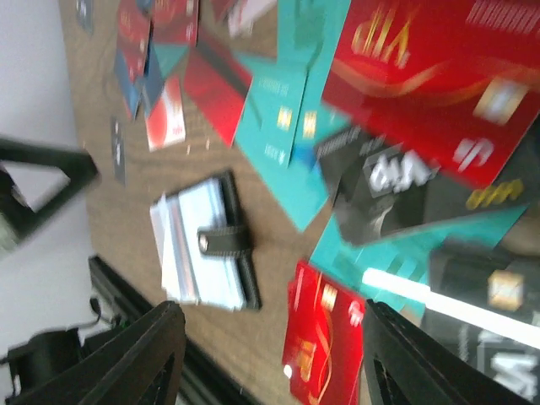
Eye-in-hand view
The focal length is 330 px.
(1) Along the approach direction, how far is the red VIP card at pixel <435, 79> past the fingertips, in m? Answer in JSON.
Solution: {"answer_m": 0.055}
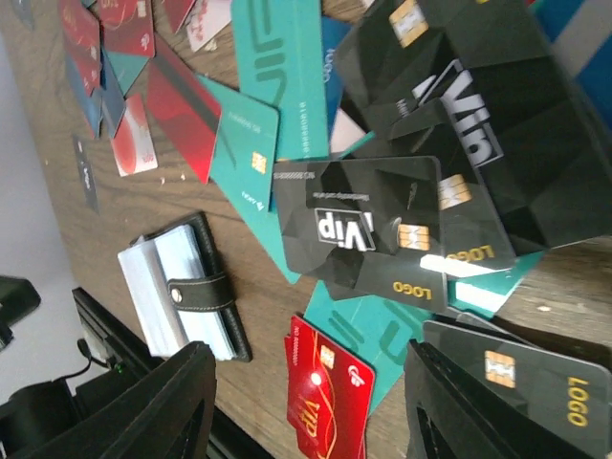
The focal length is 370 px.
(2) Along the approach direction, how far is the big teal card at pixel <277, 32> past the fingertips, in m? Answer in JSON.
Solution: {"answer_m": 0.100}
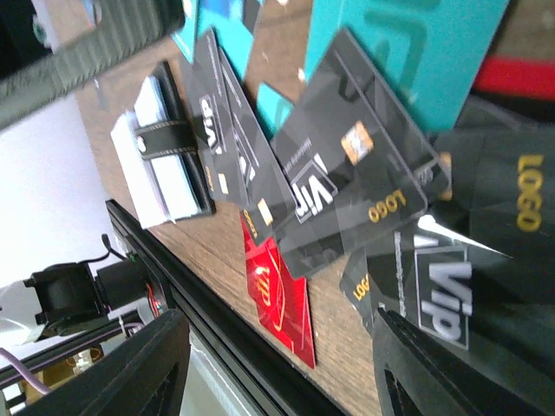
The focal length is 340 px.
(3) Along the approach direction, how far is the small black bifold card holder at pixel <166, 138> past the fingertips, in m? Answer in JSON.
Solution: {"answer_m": 0.129}
